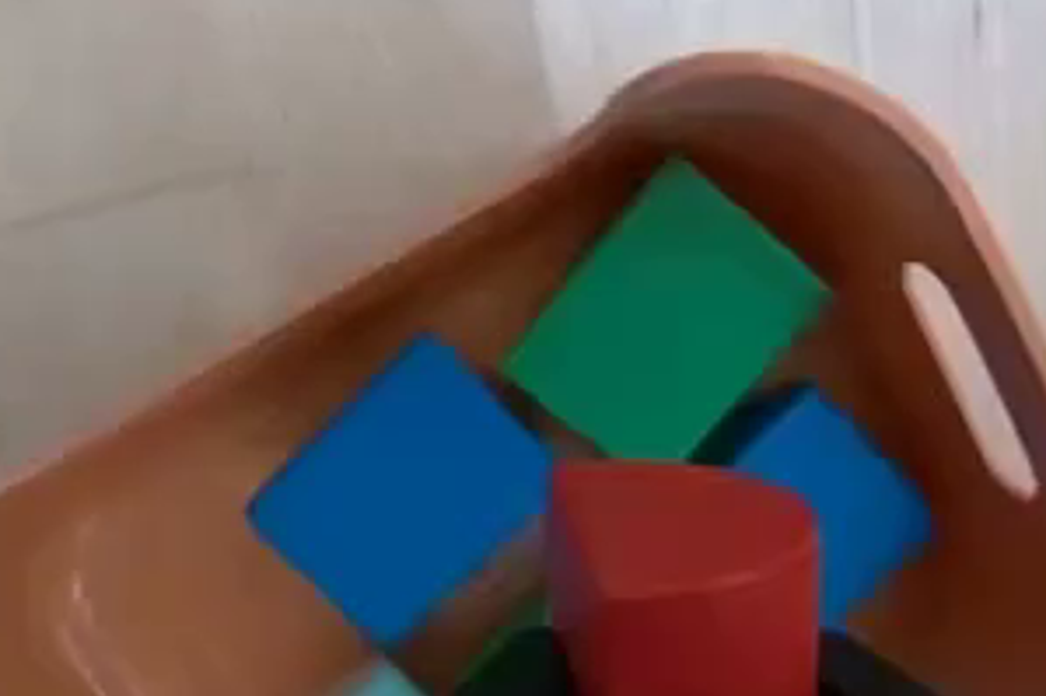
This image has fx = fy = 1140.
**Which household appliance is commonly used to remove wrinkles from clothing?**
A clothes iron.

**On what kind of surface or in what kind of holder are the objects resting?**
Most of the objects rest inside an orange-brown container with a slot in its side, which sits on a pale surface.

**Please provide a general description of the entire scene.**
The image looks down on several blocks, chiefly blue and green, in an orange-brown container with a curved rim. A red piece with a curved edge is at the bottom of the view, between dark gripper fingers. The area outside the container is pale grey and white.

**Farther one, the red cylinder at pixel (680, 683) or the green cube at pixel (666, 306)?**
the green cube

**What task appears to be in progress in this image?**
A gripper appears to be holding a red block above others, either placing it or picking it up.

